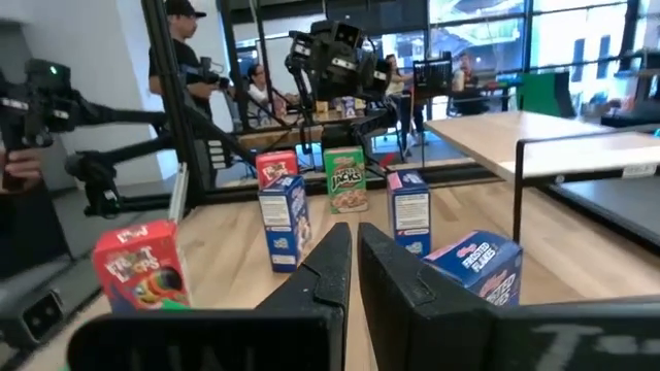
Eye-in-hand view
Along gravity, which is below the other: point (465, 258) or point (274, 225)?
Point (274, 225).

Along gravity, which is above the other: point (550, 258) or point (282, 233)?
Point (282, 233).

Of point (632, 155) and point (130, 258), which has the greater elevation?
Point (632, 155).

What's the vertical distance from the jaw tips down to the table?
19.3 cm.

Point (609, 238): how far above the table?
0.0 cm.

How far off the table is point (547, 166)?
13.5 cm.

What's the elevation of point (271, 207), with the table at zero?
7.9 cm.

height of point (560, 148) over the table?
14.5 cm.

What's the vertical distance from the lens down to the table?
24.9 cm.

